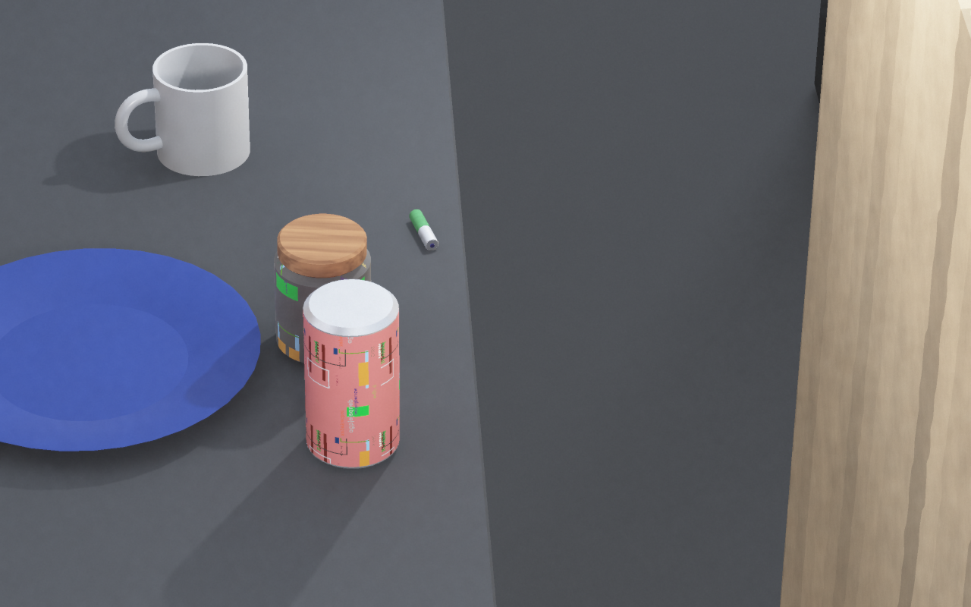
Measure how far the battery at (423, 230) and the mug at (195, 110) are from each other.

I'd say 0.21 m.

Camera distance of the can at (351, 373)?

Estimated at 2.34 m.

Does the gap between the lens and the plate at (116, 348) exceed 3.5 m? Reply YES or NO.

NO.

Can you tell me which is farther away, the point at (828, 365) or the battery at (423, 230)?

The point at (828, 365), it's more distant.

